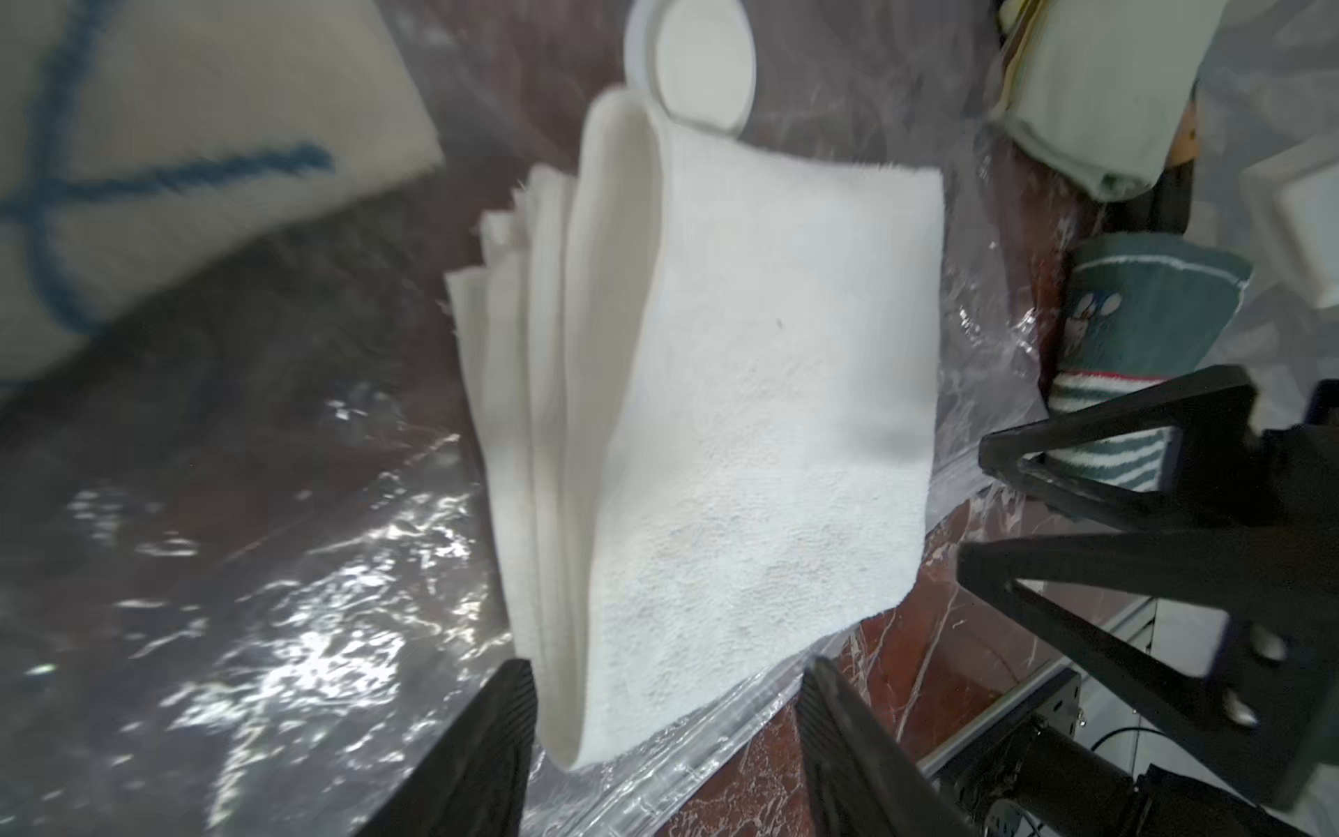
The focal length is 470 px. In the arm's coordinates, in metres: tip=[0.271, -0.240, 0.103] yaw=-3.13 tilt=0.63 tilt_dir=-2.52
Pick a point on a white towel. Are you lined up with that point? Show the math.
White towel: at (699, 335)
Spot straight below the gripper: (583, 584)
Gap right in the picture: about 0.038 m
Gap up in the picture: about 0.067 m
Picture right, in the arm's axes = (cos(yaw), sin(yaw)) = (cos(-3.13), sin(-3.13)) = (-1.000, -0.012)
Picture up, in the arm's axes = (-sin(yaw), cos(yaw)) = (0.012, -1.000)
Move = gap right * picture right + gap up * picture up = 0.038 * (-1.000, -0.012) + 0.067 * (0.012, -1.000) = (-0.037, -0.067) m
Target = tip + move = (0.271, -0.240) + (-0.037, -0.067) = (0.234, -0.307) m
Distance to move = sqrt((-0.037)^2 + (-0.067)^2) = 0.077 m
Lined up (within 0.02 m)? 0.077 >= 0.02, so no
